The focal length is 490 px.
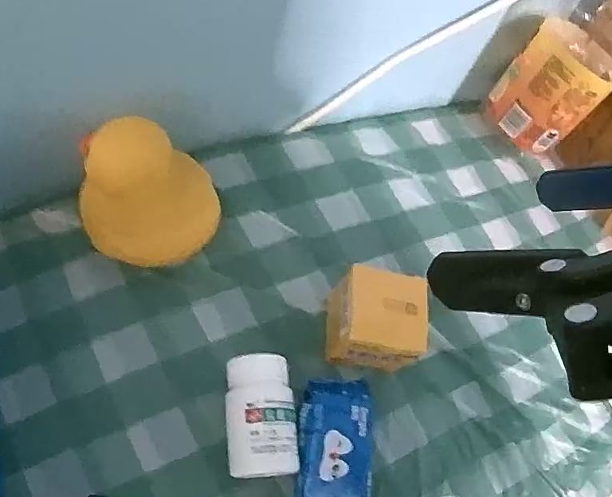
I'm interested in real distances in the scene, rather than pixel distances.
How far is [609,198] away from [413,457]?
0.684 feet

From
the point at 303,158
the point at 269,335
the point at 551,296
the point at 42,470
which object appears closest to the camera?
the point at 551,296

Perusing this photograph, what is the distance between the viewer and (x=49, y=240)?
30.4 cm

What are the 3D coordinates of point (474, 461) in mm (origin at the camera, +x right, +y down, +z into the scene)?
(120, 141, 304)

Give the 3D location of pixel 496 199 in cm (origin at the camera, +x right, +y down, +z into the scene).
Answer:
(17.4, -5.2, 43.1)

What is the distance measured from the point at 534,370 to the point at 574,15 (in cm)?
34.6

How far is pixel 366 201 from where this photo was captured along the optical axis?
1.268ft

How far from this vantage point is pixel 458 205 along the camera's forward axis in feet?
1.355

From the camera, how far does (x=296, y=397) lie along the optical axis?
0.962ft

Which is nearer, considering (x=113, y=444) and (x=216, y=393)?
(x=113, y=444)

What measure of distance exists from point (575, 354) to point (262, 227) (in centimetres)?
27.4

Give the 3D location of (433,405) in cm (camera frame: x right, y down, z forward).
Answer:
(8.9, 10.3, 31.7)

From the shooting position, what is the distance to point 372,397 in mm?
308

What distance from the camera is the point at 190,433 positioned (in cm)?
26.7

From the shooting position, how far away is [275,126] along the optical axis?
0.393m

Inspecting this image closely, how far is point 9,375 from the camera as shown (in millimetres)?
254

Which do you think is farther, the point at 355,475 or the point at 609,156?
the point at 609,156

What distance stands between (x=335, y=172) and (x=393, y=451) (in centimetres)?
21.7

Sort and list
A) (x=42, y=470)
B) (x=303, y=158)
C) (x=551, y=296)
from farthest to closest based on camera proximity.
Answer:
1. (x=303, y=158)
2. (x=42, y=470)
3. (x=551, y=296)

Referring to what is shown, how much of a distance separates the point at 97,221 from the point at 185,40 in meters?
0.123

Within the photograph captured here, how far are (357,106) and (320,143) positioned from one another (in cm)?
5.1

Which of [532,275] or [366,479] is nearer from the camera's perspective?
[532,275]

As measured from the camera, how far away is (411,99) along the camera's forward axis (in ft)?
1.468
